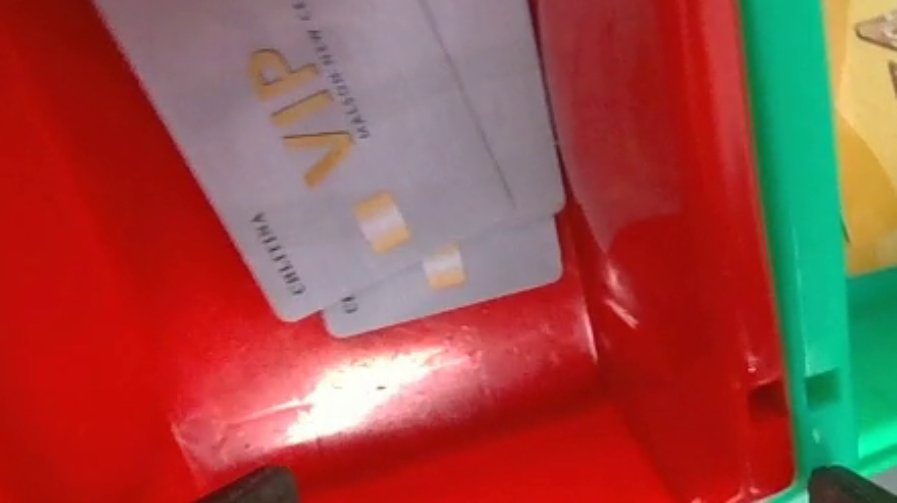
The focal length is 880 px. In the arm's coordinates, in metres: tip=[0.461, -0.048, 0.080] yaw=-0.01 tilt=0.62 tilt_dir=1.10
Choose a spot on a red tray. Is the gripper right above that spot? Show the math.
Red tray: at (522, 436)
Where the gripper would land: (476, 364)
Offset right in the image ≈ 0.010 m
Offset up in the image ≈ -0.019 m
Image right, in the arm's axes = (cos(yaw), sin(yaw)) = (cos(-0.01), sin(-0.01)) = (1.000, -0.010)
Image up, in the arm's axes = (-sin(yaw), cos(yaw)) = (0.010, 1.000)
Move = offset right × image right + offset up × image up = 0.010 × (1.000, -0.010) + (-0.019) × (0.010, 1.000) = (0.010, -0.019) m
Goal = tip + move = (0.461, -0.048) + (0.010, -0.019) = (0.471, -0.067) m
Length of the move = √(0.010² + (-0.019)²) = 0.021 m
Lined up (within 0.02 m)? 0.021 ≥ 0.02, so no
